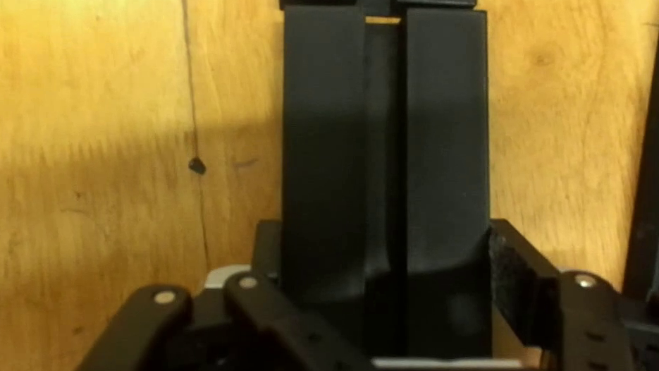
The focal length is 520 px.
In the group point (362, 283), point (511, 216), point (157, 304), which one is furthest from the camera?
point (511, 216)

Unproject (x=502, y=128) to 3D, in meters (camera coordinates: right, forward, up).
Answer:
(0.058, 0.181, 0.019)

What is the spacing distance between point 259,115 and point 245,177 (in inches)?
0.85

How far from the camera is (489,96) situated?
0.594 feet

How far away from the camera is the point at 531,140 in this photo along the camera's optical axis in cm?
18.1

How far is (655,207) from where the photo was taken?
0.566 ft

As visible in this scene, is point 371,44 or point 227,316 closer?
point 227,316

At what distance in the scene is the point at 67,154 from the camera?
0.17 metres

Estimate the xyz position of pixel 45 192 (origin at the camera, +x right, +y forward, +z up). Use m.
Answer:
(-0.095, 0.165, -0.003)

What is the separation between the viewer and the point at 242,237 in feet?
0.56

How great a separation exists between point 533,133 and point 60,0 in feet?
0.55

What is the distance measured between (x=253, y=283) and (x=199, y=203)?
6.0cm

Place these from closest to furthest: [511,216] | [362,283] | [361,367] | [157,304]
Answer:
[361,367] → [157,304] → [362,283] → [511,216]

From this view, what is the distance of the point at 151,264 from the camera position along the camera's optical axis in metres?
0.17

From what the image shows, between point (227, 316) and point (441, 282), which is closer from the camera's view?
point (227, 316)

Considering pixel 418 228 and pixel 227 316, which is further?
pixel 418 228

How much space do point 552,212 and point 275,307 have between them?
114 mm

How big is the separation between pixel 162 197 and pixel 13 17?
8.0 cm

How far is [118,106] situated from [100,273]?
56 millimetres

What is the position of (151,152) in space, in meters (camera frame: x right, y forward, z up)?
(-0.060, 0.170, 0.011)

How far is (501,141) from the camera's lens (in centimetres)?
18.0

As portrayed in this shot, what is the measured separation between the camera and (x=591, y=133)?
0.18 meters

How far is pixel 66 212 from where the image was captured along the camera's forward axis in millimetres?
166
